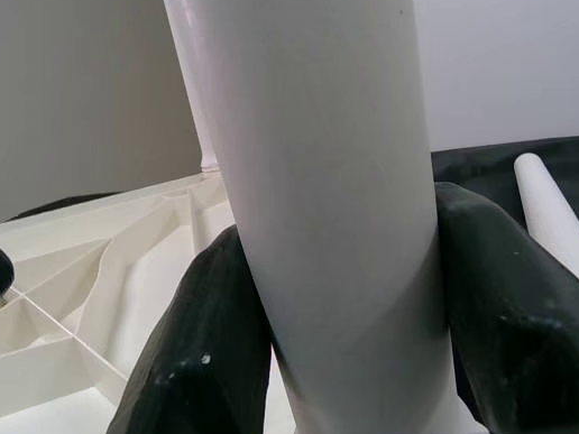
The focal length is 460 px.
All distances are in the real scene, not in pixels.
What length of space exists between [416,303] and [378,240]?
0.014 m

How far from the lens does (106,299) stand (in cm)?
38.1

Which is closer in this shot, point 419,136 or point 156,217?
point 419,136

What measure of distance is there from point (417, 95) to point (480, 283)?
0.092ft

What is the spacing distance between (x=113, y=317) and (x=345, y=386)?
0.335 m

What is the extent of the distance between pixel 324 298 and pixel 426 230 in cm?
1.9

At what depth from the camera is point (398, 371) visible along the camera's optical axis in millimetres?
76

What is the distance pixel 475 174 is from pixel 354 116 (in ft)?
1.871

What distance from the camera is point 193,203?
57.5cm

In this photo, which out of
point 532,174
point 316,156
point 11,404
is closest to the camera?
point 316,156

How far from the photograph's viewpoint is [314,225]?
6.4cm

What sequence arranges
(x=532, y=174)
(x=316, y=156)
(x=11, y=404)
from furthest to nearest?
(x=532, y=174), (x=11, y=404), (x=316, y=156)

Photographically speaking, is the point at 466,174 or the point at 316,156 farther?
the point at 466,174

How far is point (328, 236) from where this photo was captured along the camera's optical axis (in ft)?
0.212

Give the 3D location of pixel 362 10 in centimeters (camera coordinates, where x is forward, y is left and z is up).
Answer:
(5.7, -1.0, 2.7)

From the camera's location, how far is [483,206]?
0.072 m

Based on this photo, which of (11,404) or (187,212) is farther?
(187,212)

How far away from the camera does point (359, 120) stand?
0.060 metres

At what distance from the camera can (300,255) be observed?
6.7 centimetres

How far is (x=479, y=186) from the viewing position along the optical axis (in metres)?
0.547

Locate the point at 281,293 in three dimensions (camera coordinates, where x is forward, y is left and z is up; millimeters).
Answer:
(72, 1, -12)

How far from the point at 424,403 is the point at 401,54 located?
0.194ft

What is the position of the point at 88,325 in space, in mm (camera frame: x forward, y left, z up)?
(336, 144, -78)
